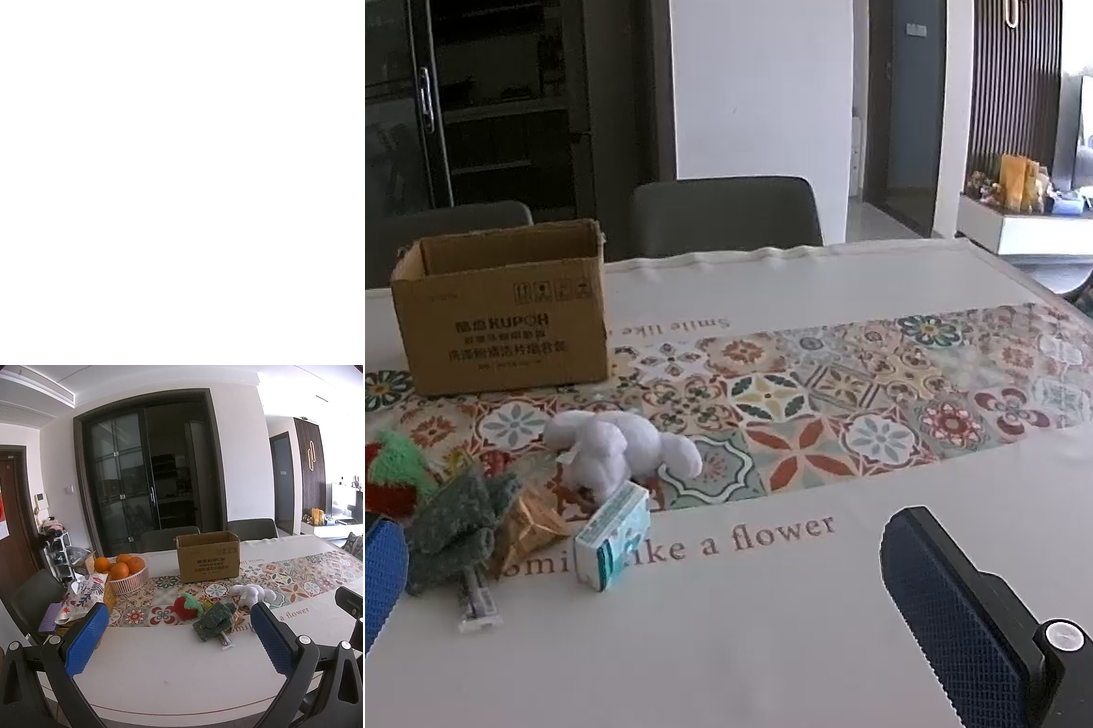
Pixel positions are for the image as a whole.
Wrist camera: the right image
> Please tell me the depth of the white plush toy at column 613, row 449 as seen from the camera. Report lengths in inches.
18.6 inches
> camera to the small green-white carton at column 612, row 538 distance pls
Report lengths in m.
0.396 meters
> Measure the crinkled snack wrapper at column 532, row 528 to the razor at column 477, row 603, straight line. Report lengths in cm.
7.6 centimeters
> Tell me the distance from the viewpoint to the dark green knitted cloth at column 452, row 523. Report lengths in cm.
40.0 centimeters
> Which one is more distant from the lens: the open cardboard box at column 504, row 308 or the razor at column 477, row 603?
The open cardboard box
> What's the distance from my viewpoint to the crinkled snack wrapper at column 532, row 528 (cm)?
43.3 centimeters
